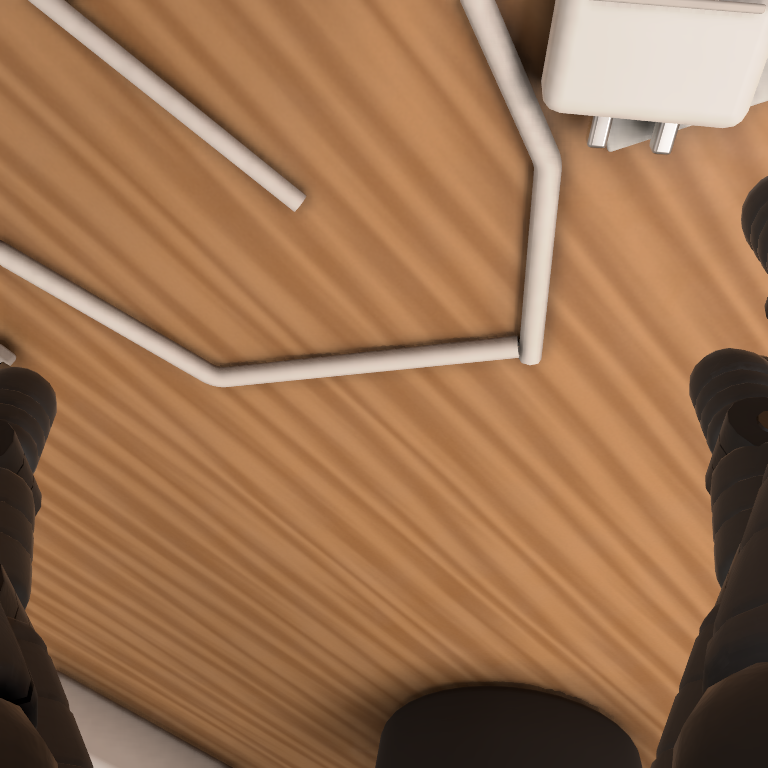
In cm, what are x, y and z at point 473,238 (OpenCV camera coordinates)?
(4.3, -7.0, 34.6)

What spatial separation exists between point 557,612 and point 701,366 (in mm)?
414

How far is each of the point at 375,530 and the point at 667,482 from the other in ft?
0.625

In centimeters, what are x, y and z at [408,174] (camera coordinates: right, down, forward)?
(1.1, -9.7, 33.0)

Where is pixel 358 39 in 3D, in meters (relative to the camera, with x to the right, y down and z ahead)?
(-0.011, -0.144, 0.298)

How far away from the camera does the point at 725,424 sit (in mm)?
125

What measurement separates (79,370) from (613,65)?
33.9cm

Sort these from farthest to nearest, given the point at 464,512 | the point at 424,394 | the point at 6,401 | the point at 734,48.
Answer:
the point at 464,512 → the point at 424,394 → the point at 734,48 → the point at 6,401

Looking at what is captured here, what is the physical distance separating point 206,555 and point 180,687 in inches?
8.33

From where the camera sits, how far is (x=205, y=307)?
393 millimetres

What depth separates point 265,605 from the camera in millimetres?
563

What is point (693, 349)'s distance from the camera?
366mm

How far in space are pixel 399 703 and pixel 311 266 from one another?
0.432m

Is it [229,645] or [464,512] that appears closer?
[464,512]

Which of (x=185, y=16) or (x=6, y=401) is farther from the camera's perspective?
(x=185, y=16)

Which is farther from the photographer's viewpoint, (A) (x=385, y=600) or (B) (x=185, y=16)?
(A) (x=385, y=600)

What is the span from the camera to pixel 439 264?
357 mm

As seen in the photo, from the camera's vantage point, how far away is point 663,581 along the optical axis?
48.0 cm

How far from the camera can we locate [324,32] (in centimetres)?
29.8

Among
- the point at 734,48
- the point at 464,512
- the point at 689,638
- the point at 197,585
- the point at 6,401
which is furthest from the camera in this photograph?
the point at 197,585

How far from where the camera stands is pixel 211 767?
0.735 m

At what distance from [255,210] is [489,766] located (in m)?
0.432

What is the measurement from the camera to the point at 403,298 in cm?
37.2
